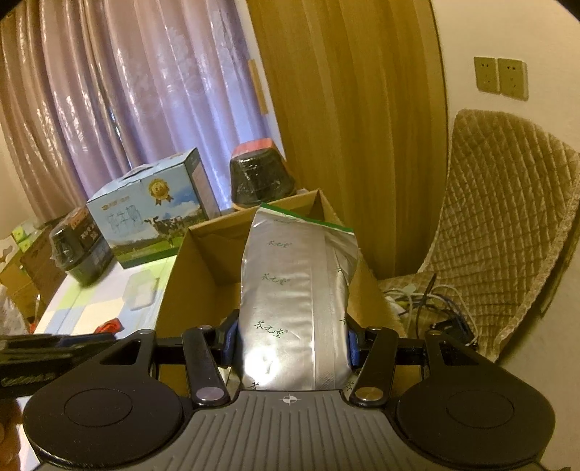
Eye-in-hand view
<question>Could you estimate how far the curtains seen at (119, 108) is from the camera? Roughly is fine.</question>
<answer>44 inches</answer>
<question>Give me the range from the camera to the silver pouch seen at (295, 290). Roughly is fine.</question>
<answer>5 inches</answer>
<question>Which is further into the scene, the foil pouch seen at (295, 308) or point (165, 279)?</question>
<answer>point (165, 279)</answer>
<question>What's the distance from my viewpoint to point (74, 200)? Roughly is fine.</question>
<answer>52 inches</answer>
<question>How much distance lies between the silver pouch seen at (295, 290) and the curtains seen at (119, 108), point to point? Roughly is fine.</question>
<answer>63 inches</answer>
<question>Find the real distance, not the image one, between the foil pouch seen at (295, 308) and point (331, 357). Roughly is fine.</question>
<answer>1 inch</answer>
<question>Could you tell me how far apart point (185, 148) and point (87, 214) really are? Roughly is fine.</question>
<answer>36 inches</answer>
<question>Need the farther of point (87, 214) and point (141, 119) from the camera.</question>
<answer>point (141, 119)</answer>
